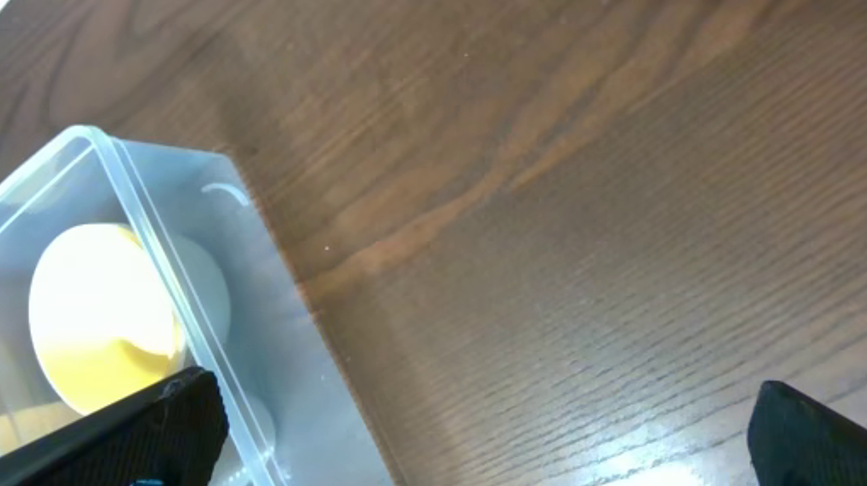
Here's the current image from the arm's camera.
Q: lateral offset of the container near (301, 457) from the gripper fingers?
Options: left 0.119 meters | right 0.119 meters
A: left 0.119 meters
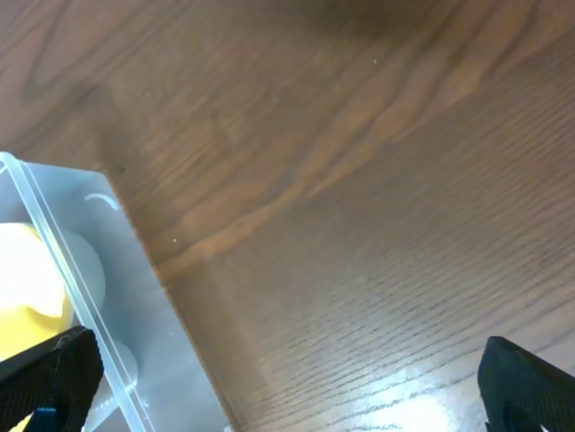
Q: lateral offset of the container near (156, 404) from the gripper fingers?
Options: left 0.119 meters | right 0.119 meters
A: left 0.119 meters
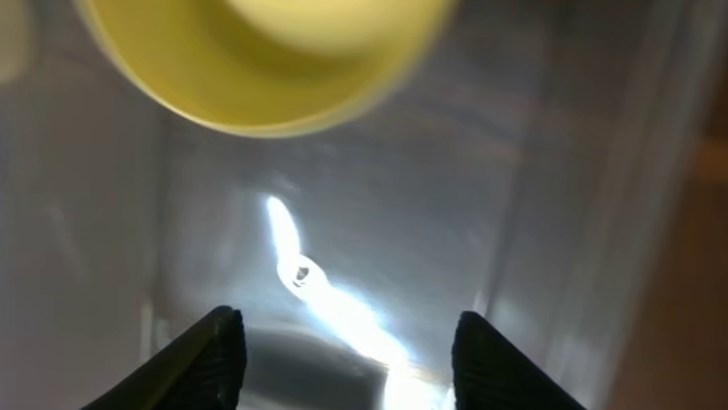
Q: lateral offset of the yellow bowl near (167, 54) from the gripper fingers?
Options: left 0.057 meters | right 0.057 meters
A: left 0.057 meters
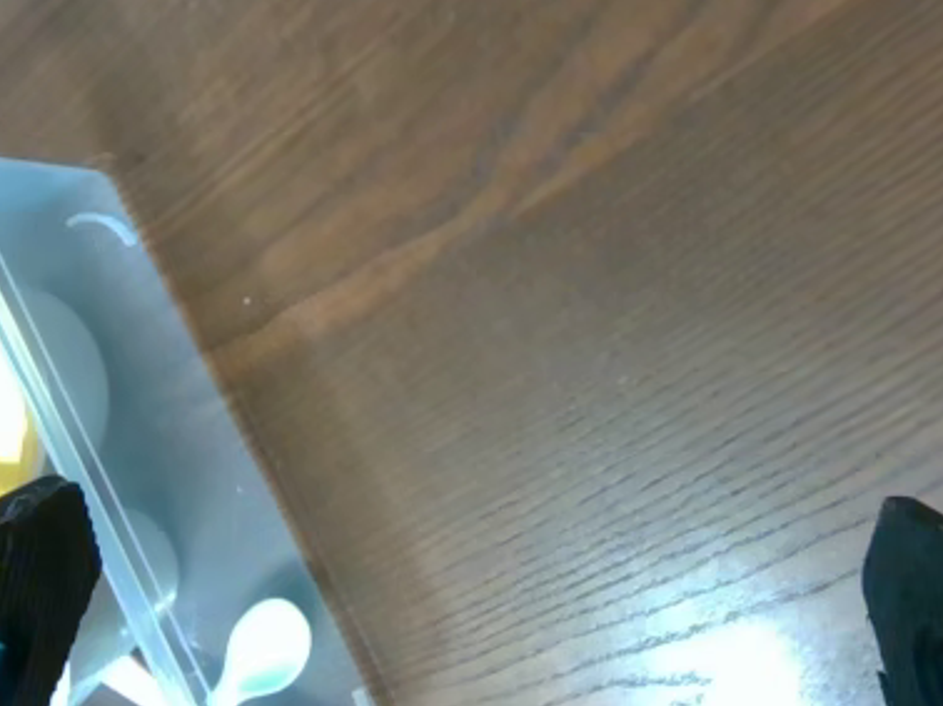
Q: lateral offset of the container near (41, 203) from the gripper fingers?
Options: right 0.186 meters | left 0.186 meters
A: left 0.186 meters
